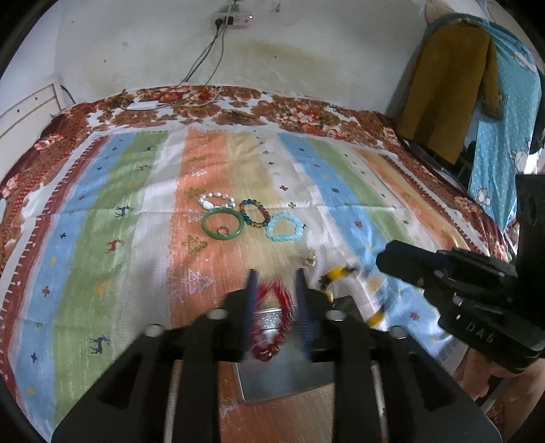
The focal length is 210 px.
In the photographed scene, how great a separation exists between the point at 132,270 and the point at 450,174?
4.730 ft

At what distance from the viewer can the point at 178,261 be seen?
0.275 m

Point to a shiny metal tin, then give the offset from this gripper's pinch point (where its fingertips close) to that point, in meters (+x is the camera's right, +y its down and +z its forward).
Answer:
(286, 382), offset (0.012, 0.144, 0.059)

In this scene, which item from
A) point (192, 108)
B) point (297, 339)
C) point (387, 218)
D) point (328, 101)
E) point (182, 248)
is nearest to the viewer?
point (297, 339)

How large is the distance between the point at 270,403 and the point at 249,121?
2.732 ft

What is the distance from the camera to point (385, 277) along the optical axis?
341 millimetres

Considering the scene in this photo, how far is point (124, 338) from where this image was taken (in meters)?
0.171

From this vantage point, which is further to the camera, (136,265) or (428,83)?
(428,83)

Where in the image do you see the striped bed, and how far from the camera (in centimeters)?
(102,239), 25.6 centimeters

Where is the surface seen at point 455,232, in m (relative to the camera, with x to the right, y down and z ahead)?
(0.612, 0.027, 0.518)

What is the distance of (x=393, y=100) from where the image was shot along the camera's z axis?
107.7 cm

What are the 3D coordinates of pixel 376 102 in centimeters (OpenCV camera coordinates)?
(64.8, -79.7, 107.5)

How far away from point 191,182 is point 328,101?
100.7cm

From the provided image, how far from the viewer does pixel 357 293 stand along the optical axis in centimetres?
30.0

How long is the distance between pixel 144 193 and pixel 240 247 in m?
0.228

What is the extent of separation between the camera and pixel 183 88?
0.763 m

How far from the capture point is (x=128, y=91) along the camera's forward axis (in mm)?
667

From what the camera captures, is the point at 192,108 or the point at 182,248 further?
the point at 192,108

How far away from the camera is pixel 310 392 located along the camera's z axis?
0.183 meters
